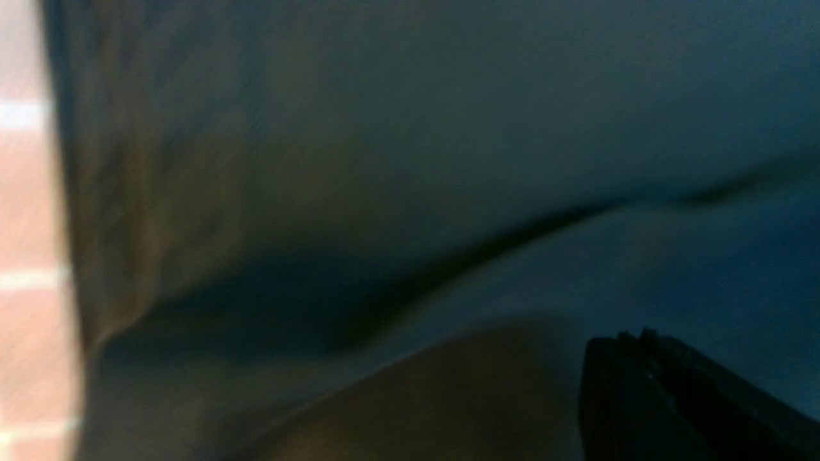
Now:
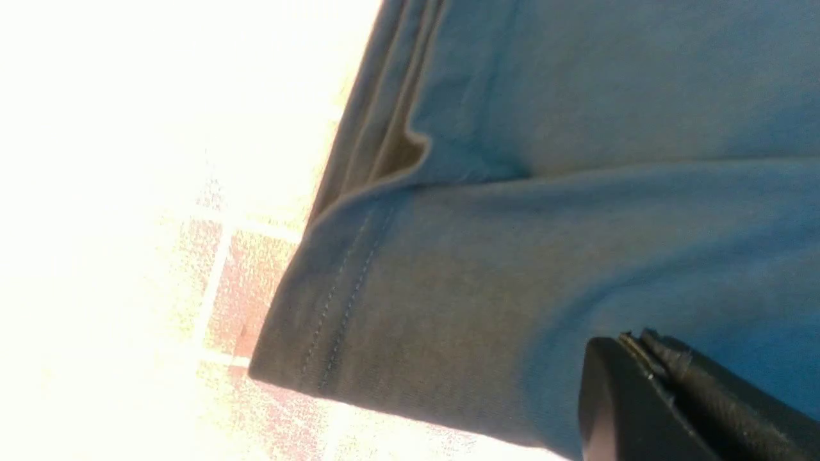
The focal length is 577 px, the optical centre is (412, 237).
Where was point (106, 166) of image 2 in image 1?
out of view
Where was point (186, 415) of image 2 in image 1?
out of view
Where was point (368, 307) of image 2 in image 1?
out of view
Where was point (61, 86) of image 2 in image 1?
out of view
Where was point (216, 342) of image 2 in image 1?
out of view
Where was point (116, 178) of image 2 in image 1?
out of view
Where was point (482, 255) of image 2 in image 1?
out of view
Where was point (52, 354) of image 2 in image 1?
out of view
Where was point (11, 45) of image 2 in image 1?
out of view
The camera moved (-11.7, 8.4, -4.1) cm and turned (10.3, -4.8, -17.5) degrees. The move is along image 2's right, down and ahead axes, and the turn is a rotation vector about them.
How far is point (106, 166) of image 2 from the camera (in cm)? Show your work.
In image 1: out of view, so can't triangulate
Depth ≈ 16.5 cm
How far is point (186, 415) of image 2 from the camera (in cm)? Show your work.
In image 1: out of view, so can't triangulate
Depth ≈ 17.5 cm
